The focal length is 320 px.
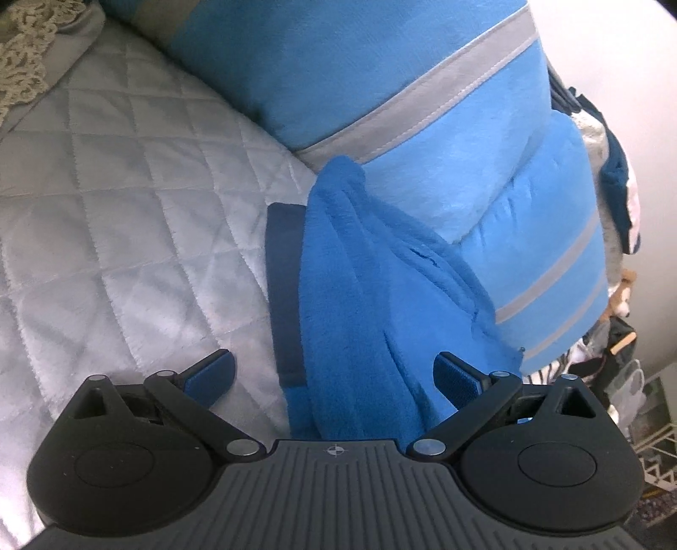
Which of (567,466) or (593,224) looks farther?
(593,224)

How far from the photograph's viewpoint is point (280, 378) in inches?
5.92

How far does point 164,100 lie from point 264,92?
73 millimetres

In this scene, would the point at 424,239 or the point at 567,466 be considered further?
the point at 424,239

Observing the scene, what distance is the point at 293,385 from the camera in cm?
15.0

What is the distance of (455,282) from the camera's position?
11.82 inches

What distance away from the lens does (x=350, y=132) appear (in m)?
0.226

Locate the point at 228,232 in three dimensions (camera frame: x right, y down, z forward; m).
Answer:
(-0.061, -0.028, 0.167)

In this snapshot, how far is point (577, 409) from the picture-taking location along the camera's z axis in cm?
6.9

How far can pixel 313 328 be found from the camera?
0.436 ft

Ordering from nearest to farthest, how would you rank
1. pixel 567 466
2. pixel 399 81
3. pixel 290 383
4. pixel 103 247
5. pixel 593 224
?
1. pixel 567 466
2. pixel 103 247
3. pixel 290 383
4. pixel 399 81
5. pixel 593 224

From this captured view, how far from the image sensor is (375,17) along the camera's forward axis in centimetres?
15.5

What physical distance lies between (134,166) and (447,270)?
10.84 inches

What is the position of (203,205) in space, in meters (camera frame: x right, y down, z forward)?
(-0.074, -0.043, 0.158)

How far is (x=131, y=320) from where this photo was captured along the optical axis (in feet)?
0.337

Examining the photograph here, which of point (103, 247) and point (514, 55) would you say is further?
point (514, 55)

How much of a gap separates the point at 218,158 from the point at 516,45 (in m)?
0.282

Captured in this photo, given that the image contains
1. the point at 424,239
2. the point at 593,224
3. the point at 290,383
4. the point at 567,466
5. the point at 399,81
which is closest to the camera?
the point at 567,466

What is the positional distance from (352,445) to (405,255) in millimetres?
198

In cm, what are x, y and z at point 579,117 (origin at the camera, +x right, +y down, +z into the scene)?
(43.5, -29.6, 37.2)

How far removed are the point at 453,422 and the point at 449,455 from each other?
1.3 centimetres

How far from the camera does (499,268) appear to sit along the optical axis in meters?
0.394

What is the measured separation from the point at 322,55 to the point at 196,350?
198mm
